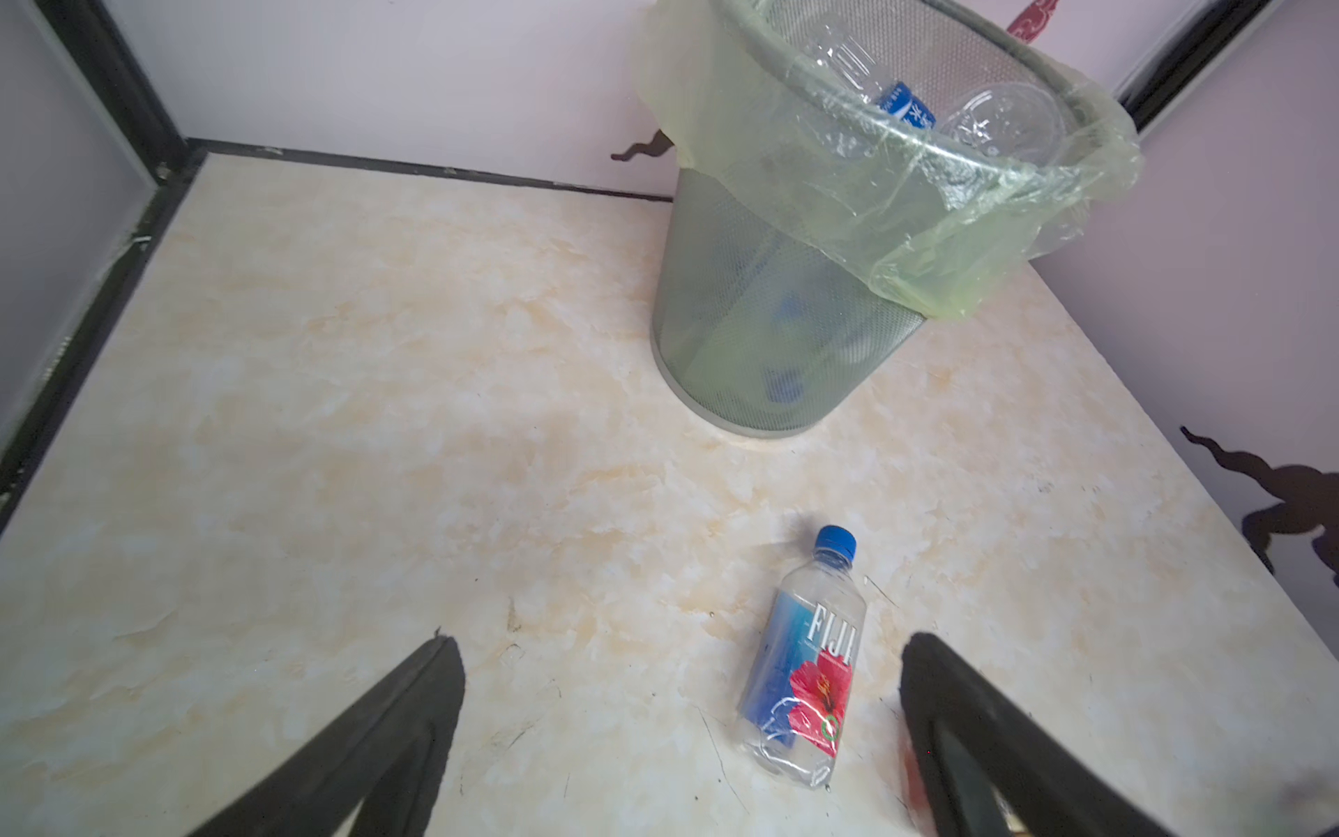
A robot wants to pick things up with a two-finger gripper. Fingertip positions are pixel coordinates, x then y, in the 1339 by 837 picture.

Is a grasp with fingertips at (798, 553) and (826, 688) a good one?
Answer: No

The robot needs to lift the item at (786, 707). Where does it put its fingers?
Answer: [[741, 634], [856, 685]]

